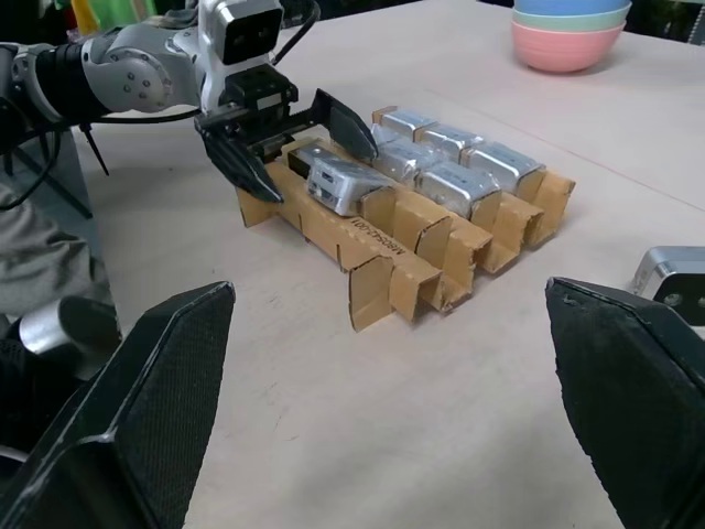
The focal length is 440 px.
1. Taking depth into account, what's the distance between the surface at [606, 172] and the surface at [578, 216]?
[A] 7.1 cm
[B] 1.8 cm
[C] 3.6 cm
[A] 7.1 cm
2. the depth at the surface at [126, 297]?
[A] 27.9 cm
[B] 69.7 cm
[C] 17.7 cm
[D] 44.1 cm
[A] 27.9 cm
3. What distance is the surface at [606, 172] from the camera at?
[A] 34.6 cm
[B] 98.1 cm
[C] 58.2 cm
[A] 34.6 cm
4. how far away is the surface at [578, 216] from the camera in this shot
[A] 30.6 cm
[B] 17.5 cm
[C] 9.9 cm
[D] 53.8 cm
[A] 30.6 cm
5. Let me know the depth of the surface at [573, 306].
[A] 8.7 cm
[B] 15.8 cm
[A] 8.7 cm
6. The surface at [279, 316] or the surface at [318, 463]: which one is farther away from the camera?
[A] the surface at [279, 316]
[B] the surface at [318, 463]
[A] the surface at [279, 316]
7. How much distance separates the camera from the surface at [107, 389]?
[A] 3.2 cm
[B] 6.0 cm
[B] 6.0 cm
